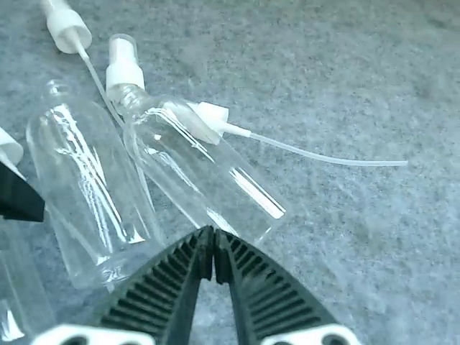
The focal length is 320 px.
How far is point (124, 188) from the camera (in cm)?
16.9
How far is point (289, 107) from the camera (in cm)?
22.8
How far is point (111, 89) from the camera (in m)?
0.19
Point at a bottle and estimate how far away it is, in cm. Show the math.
Pixel: (202, 174)
Opposite edges: (107, 69), (261, 238)
Apparent span = sqrt((261 - 107)^2 + (238 - 69)^2) = 229 px
True span: about 13.5 cm
Distance = focal length * true span / apparent span = 320 * 13.5 / 229 = 18.9 cm
